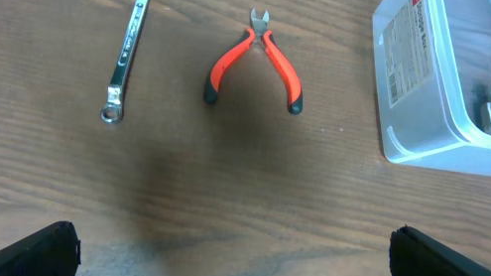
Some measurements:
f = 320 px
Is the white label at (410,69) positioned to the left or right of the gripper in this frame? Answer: Right.
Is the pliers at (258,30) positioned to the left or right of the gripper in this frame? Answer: Right.
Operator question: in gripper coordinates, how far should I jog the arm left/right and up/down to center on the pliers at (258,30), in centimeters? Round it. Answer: 2 centimeters right, then 2 centimeters up.
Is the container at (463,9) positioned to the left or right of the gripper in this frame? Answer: Right.
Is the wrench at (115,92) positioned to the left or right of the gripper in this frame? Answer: Left.
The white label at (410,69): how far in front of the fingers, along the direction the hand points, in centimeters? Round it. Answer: 15 centimeters.
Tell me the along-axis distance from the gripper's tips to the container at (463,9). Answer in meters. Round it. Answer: 0.28 meters.
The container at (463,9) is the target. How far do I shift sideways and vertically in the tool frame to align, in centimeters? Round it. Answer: 24 centimeters right, then 4 centimeters up.
